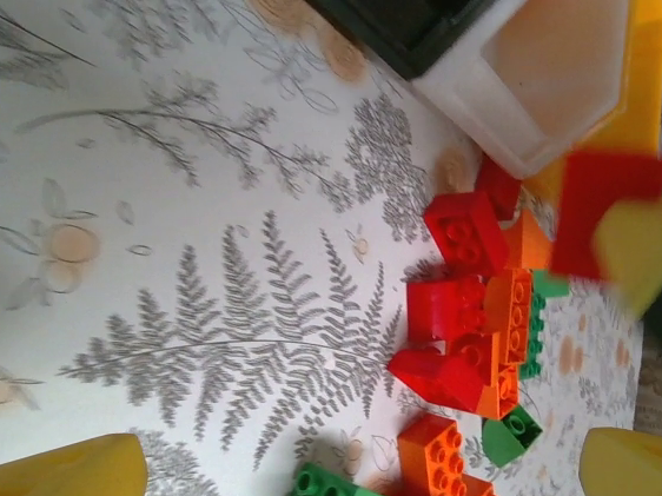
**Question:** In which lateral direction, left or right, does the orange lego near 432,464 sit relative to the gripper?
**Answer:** Right.

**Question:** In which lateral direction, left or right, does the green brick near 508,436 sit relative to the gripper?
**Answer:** Right.

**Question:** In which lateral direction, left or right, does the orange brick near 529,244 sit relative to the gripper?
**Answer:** Right.

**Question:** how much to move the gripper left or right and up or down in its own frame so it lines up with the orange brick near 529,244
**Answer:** 0.110 m right / 0.034 m down.

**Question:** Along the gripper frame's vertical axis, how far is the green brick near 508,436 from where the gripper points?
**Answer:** 0.156 m down.

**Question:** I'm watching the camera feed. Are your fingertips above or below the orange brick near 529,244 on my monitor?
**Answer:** Below.

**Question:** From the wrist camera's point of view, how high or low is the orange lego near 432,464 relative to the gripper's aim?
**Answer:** 0.121 m down.

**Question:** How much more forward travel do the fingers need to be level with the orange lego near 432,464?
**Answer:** 0.108 m.

